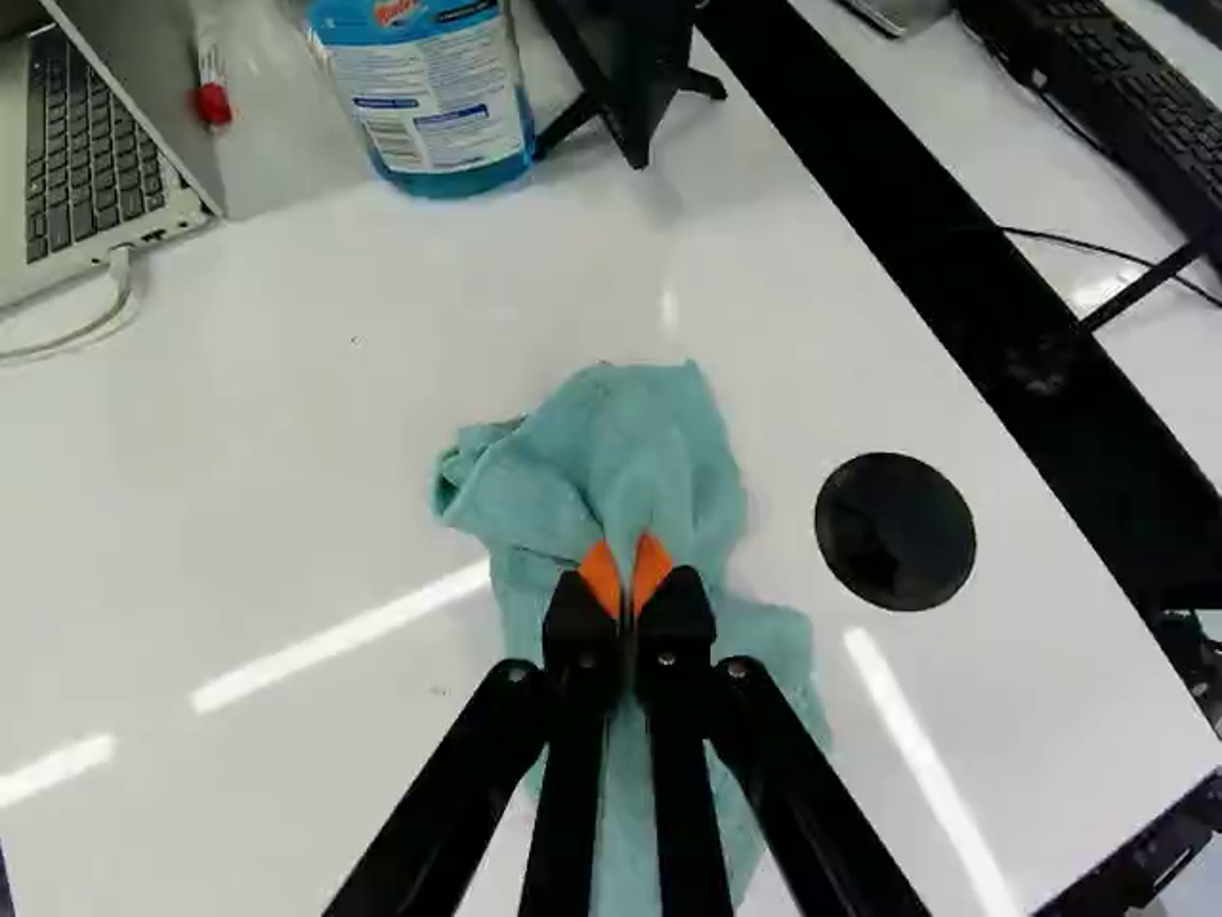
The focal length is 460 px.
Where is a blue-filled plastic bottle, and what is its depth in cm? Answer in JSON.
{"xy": [430, 98], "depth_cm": 25.5}
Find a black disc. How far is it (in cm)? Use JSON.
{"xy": [894, 532], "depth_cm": 25.4}
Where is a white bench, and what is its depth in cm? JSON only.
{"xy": [270, 459], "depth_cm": 26.5}
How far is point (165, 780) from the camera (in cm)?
21.7
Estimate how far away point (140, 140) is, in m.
0.317
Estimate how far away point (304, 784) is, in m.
0.218
